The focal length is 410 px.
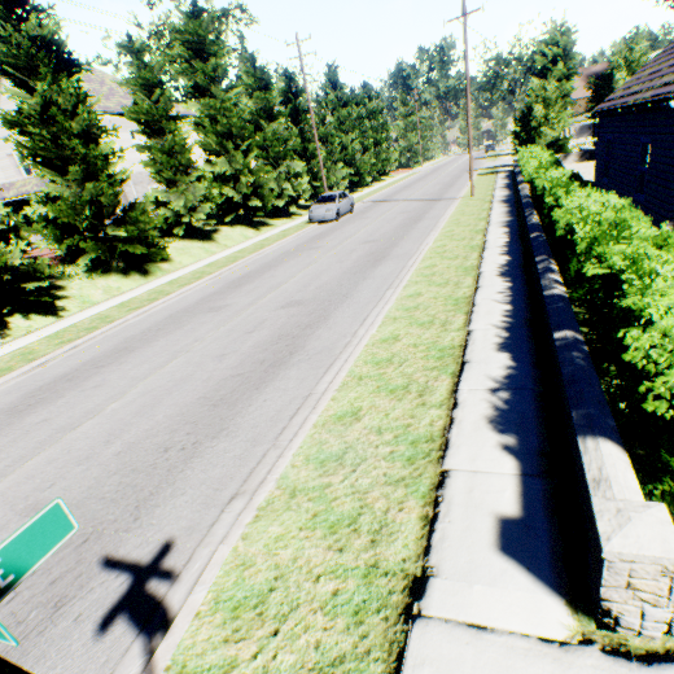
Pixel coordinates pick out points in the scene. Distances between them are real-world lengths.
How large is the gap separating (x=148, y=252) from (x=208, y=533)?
17509mm

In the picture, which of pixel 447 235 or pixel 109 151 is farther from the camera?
pixel 109 151

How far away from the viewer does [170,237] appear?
79.8 feet

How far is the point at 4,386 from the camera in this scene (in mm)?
10360

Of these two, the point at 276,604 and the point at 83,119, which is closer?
the point at 276,604

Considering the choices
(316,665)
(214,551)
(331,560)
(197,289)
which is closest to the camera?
(316,665)

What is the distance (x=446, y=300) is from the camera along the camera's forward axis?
9749 mm

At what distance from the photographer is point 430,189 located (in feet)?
118

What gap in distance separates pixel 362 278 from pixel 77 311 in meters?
11.0

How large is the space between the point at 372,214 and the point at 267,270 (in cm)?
1274

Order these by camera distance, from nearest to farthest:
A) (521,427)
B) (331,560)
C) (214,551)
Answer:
1. (331,560)
2. (214,551)
3. (521,427)

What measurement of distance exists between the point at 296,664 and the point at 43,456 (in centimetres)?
587

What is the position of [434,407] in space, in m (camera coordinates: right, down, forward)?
(1.40, 1.01, 5.76)

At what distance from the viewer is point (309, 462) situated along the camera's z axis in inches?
205

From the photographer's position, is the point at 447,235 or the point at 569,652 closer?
the point at 569,652

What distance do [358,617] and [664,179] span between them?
1213 centimetres

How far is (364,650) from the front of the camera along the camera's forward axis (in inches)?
118

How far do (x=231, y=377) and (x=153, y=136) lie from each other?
19.0 meters

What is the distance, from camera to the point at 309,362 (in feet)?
27.2

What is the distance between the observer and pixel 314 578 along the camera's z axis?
12.0 feet

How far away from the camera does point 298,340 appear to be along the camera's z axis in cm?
947

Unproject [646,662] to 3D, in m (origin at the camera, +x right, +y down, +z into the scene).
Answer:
(2.07, 2.18, 2.52)

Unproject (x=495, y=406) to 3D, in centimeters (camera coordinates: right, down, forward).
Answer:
(218, 96, 551)
